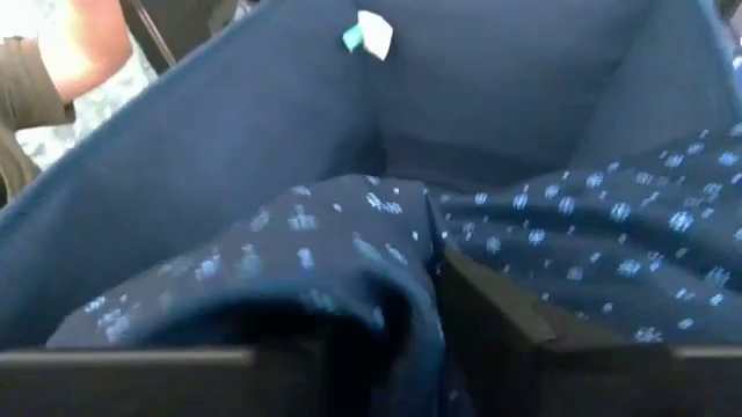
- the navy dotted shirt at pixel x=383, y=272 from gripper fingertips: 3.3 cm
